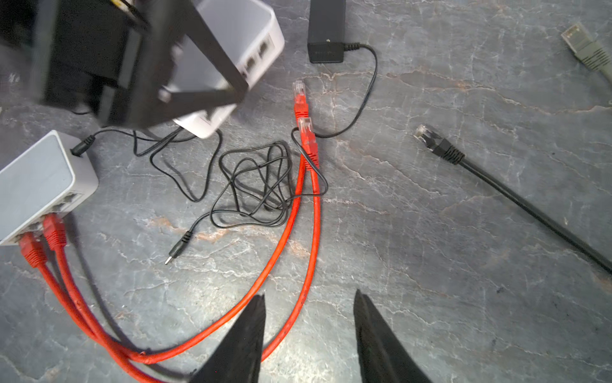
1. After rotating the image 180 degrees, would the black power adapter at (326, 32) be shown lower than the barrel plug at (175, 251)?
yes
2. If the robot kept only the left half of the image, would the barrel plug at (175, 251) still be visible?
yes
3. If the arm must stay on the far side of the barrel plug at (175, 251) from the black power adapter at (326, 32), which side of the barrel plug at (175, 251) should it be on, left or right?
left
